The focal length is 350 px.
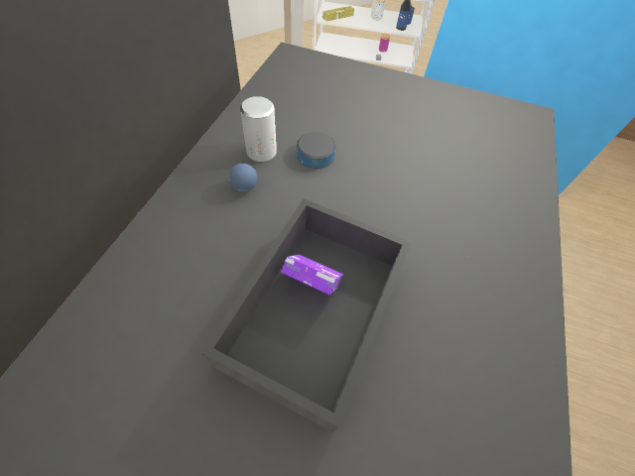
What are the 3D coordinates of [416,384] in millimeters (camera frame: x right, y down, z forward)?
(149, 220, 523)

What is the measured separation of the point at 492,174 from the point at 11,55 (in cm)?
91.0

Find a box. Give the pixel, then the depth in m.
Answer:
[312, 273], 0.540 m

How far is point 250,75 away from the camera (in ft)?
7.951

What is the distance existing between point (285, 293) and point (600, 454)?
56.29 inches

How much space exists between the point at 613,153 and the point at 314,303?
252.8 centimetres

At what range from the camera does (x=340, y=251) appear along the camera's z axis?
2.109 ft

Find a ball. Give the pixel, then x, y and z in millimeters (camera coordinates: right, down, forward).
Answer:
[243, 178], at (-143, -116, 670)

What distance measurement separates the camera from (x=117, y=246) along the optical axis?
62.7cm

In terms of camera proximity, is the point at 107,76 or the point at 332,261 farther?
the point at 107,76

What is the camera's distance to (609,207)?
6.282 ft

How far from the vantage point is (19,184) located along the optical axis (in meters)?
0.608

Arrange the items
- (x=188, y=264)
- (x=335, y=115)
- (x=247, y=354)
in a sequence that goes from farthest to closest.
(x=335, y=115), (x=188, y=264), (x=247, y=354)

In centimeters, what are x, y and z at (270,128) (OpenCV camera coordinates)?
(-9.5, -22.0, 69.8)

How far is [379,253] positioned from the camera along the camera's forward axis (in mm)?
619

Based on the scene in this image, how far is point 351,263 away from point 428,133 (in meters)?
0.426

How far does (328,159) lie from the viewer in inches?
29.47

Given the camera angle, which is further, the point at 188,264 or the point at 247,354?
the point at 188,264

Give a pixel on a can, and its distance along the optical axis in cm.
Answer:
(259, 128), 68.4 cm

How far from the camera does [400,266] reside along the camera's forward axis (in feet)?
1.800
